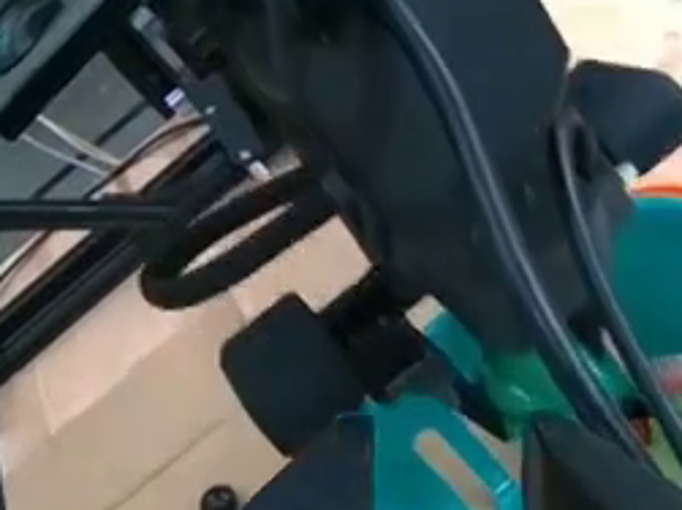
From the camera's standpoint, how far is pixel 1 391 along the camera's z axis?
2.568ft

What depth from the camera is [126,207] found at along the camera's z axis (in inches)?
30.17

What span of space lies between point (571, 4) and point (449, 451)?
1.334 feet

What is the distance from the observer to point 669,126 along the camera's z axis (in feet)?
0.834

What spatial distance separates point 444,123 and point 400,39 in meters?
0.022

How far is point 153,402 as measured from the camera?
25.58 inches

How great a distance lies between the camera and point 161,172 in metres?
0.831

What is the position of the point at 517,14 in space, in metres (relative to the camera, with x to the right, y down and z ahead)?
(0.042, -0.057, 0.211)

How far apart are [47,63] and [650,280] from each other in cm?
89.6

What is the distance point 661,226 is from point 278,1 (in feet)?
0.801

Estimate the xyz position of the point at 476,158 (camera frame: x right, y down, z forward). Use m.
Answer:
(0.031, -0.022, 0.204)

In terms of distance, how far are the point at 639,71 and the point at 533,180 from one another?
0.075 meters

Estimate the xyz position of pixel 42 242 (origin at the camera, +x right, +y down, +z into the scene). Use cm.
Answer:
(-29.7, -1.1, 89.9)

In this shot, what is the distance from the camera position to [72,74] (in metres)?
1.141

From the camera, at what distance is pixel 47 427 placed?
0.708 meters

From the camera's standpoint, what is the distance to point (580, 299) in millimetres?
221

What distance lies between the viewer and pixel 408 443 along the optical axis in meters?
0.420

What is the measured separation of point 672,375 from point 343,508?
36.3cm
